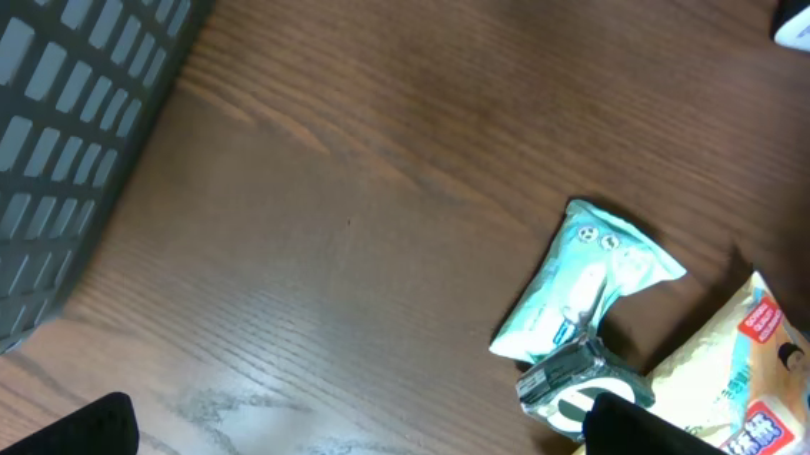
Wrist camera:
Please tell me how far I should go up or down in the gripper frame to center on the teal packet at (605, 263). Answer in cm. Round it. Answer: down by 7
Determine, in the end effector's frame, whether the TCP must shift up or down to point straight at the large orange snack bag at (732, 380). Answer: down
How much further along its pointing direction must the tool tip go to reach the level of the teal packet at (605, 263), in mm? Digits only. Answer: 207
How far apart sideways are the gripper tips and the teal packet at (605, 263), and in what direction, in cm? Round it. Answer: right by 17
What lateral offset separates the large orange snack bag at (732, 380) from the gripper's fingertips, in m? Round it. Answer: right by 0.25
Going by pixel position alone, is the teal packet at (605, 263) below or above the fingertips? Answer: above
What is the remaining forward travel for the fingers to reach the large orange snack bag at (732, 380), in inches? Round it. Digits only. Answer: 6
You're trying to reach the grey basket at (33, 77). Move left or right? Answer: left
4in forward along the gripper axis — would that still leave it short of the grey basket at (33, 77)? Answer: yes
